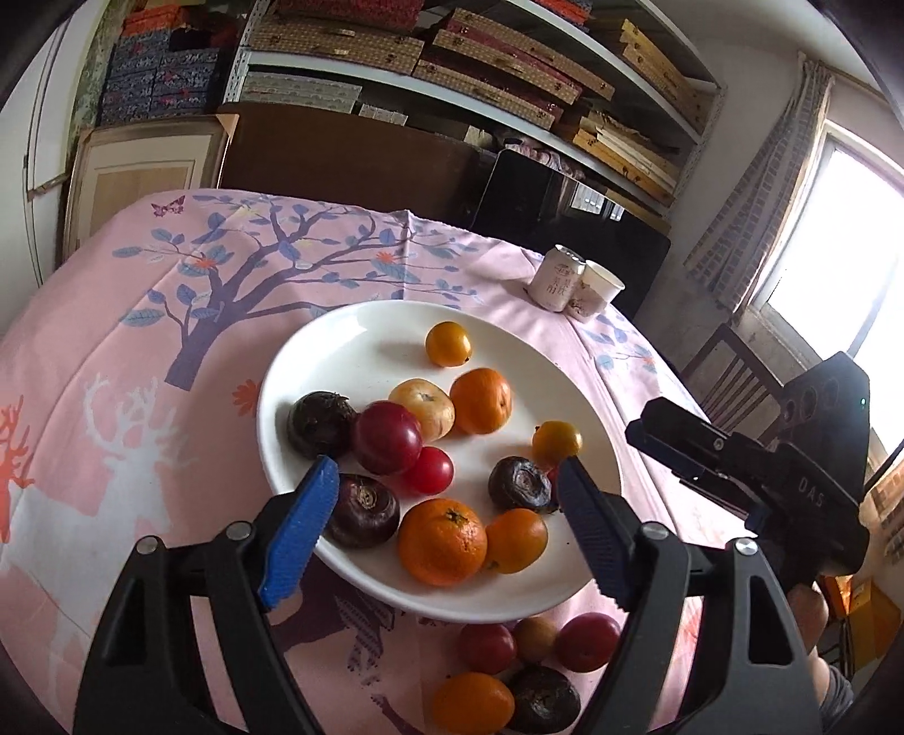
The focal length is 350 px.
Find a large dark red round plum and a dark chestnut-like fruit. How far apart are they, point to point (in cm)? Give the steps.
Large dark red round plum: at (387, 442), depth ≈ 17.2 cm
Dark chestnut-like fruit: at (365, 517), depth ≈ 15.5 cm
Difference across the image ≈ 3.5 cm
Depth difference = 17.2 - 15.5 = 1.7 cm
Total distance = √(difference across the image² + depth difference²) = √(3.5² + 1.7²) = 3.9 cm
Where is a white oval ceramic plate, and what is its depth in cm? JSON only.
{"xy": [359, 350], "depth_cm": 26.2}
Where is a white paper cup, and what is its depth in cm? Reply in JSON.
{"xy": [598, 286], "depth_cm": 47.9}
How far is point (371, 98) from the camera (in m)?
0.888
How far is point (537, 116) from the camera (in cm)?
96.8
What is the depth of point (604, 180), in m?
1.232
